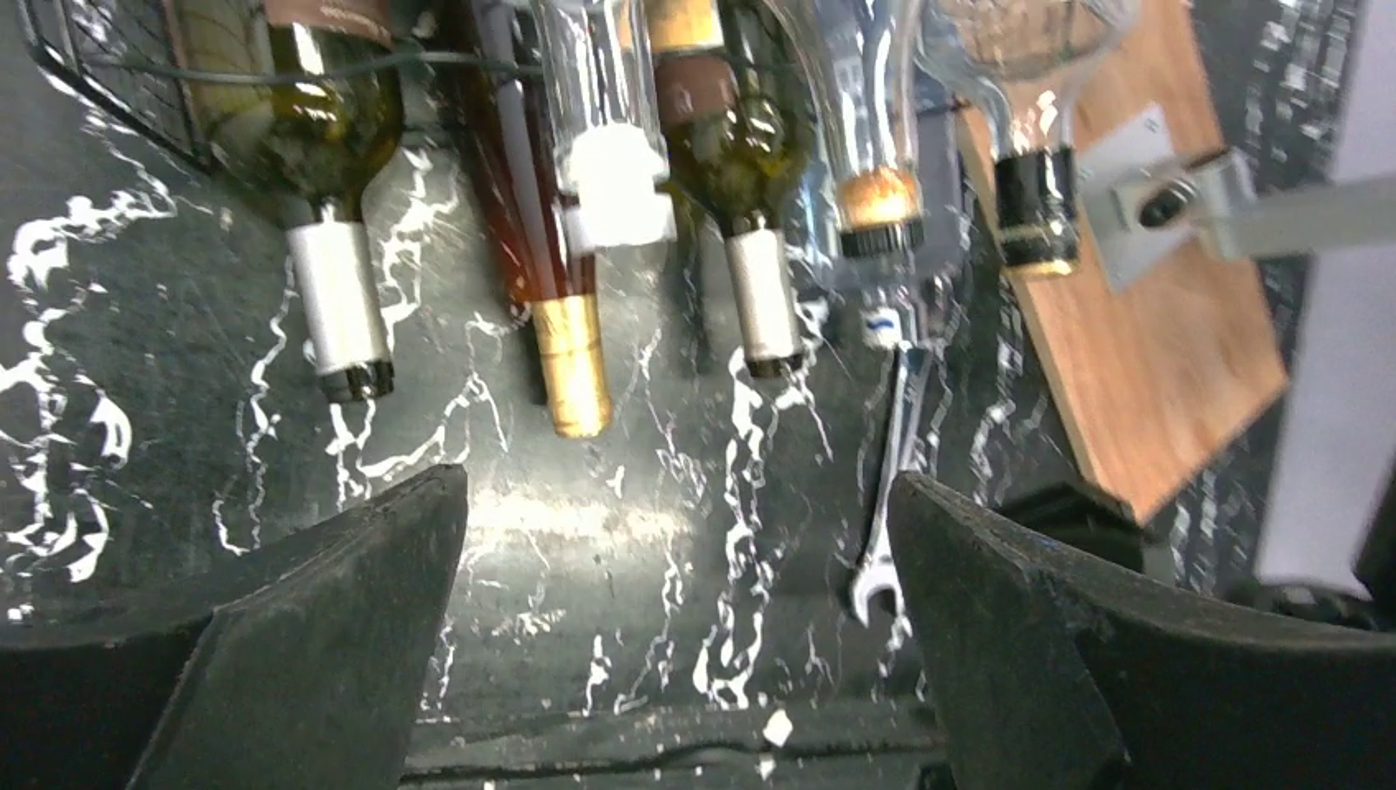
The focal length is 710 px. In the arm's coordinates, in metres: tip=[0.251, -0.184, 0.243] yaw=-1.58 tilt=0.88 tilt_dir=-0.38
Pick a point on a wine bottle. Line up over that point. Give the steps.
Wine bottle: at (303, 139)
Going straight down, the gripper lands at: (495, 406)
Error right in the picture ≈ -0.078 m
Error up in the picture ≈ 0.105 m
Picture right, in the arm's axes = (cos(yaw), sin(yaw)) = (cos(-1.58), sin(-1.58)) = (-0.009, -1.000)
Picture up, in the arm's axes = (-sin(yaw), cos(yaw)) = (1.000, -0.009)
Move = error right × picture right + error up × picture up = -0.078 × (-0.009, -1.000) + 0.105 × (1.000, -0.009) = (0.106, 0.077) m
New position = tip + move = (0.251, -0.184) + (0.106, 0.077) = (0.357, -0.107) m
Length of the move = √(0.106² + 0.077²) = 0.131 m
Lined up already (within 0.02 m)? 0.131 ≥ 0.02, so no
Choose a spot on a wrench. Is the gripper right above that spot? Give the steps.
Wrench: at (874, 576)
Going straight down, the gripper lands at: (495, 406)
Error right in the picture ≈ 0.233 m
Error up in the picture ≈ -0.116 m
Picture right, in the arm's axes = (cos(yaw), sin(yaw)) = (cos(-1.58), sin(-1.58)) = (-0.009, -1.000)
Picture up, in the arm's axes = (-sin(yaw), cos(yaw)) = (1.000, -0.009)
Move = error right × picture right + error up × picture up = 0.233 × (-0.009, -1.000) + (-0.116) × (1.000, -0.009) = (-0.118, -0.232) m
New position = tip + move = (0.251, -0.184) + (-0.118, -0.232) = (0.133, -0.416) m
Length of the move = √((-0.118)² + (-0.232)²) = 0.260 m
Lined up (within 0.02 m)? 0.260 ≥ 0.02, so no
